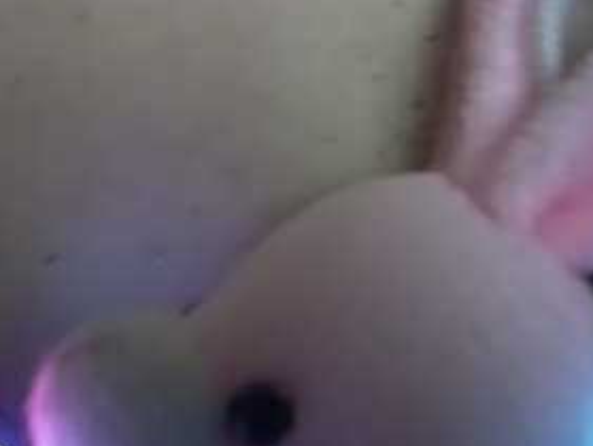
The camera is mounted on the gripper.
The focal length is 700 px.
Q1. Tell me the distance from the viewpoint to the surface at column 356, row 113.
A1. It's about 3.4 in away.

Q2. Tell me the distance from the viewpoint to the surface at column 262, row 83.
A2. It's about 3.3 in away.

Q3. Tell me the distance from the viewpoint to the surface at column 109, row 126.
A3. It's about 3.2 in away.

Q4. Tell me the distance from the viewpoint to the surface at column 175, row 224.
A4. It's about 3.3 in away.

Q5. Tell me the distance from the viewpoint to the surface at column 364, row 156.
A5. It's about 3.4 in away.

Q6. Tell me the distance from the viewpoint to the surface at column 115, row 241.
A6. It's about 3.3 in away.

